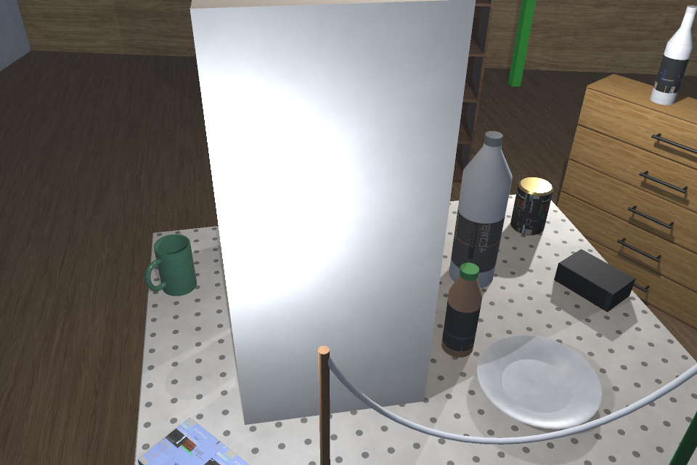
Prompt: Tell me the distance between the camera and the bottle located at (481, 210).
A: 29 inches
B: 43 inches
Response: B

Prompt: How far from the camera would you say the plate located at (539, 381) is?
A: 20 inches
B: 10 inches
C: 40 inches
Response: C

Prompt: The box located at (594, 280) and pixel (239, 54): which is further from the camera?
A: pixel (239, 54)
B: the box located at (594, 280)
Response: B

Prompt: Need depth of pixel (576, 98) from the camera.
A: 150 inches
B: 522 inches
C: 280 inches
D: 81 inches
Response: A

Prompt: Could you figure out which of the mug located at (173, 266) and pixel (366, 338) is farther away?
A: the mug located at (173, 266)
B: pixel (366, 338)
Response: A

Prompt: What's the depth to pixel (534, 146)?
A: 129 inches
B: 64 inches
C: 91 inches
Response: A

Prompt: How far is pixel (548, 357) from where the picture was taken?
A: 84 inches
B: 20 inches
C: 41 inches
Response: C

